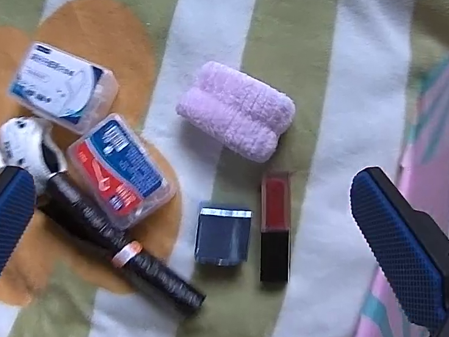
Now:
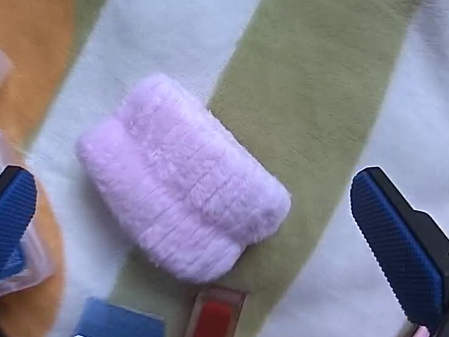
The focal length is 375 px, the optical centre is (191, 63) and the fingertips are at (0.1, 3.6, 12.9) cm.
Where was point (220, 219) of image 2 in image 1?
[260, 115]
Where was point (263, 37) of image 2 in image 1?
[258, 32]
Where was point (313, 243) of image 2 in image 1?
[317, 131]
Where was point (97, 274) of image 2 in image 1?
[201, 185]
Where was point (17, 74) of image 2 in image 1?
[124, 87]
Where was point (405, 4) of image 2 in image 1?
out of view
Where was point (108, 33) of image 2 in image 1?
[175, 51]
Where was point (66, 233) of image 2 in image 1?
[176, 168]
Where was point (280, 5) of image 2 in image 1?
[263, 13]
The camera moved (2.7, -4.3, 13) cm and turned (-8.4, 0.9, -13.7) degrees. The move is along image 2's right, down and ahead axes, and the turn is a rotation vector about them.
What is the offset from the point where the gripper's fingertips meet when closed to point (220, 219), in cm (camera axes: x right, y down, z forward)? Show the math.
In image 1: (260, 115)
Lens distortion: noticeable, but triangulation still works here
Corrected for the turn = (260, 115) rotated by (8.4, -0.9, 13.7) degrees = (246, 74)
Disparity in y = 74 - 219 = -145 px
Pixels from centre = 74 - 63 = 11 px
Depth = (focal length × move down - pixels from centre × move ahead) / disparity = (375 × (-4.3) - 11 × 13) / (-145) = (-1612.5 - 143) / (-145) = -1755.5 / (-145) = 12.1 cm
Right of the camera ≈ 1.0 cm
Down from the camera ≈ 5.4 cm
Offset = (right, down, depth) - fingertips = (1.0, 5.4, 12.1) - (0.1, 3.6, 12.9) = (0.9, 1.8, -0.8) cm
If I closed now, would that point be between the fingertips? maybe
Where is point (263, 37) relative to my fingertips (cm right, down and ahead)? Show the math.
In image 1: (258, 32)
Lens distortion: small
Corrected for the turn = (258, 32) rotated by (8.4, -0.9, 13.7) degrees = (265, -7)
Disparity in y = -7 - 37 = -44 px
Pixels from centre = -7 - 63 = -70 px
Depth = (focal length × move down - pixels from centre × move ahead) / disparity = (375 × (-4.3) - (-70) × 13) / (-44) = (-1612.5 - (-910)) / (-44) = -702.5 / (-44) = 16.0 cm
Right of the camera = (x - centre x) × depth / focal length = (263 - 191) × 16.0 / 375 = 3.1 cm
Down from the camera = (y - centre y) × depth / focal length = (37 - 63) × 16.0 / 375 = -1.1 cm
Offset = (right, down, depth) - fingertips = (3.1, -1.1, 16.0) - (0.1, 3.6, 12.9) = (3.0, -4.7, 3.1) cm
If I closed now, would that point be between the fingertips? no
